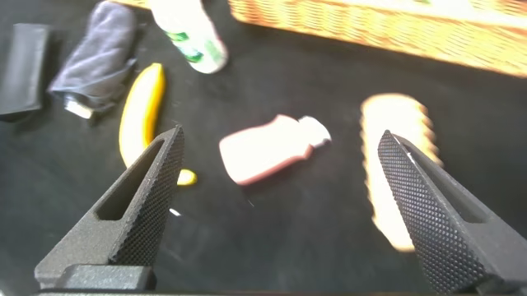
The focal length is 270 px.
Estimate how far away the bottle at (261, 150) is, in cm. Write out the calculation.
Physical size ≈ 11.3 cm
Opposite edges: (225, 165), (322, 125)
Apparent size = sqrt((322 - 225)^2 + (165 - 125)^2) = 105 px
Distance = focal length * physical size / apparent size = 270 * 11.3 / 105 = 29.1 cm
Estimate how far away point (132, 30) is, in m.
0.415
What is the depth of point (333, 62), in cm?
32.9
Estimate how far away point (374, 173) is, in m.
0.258
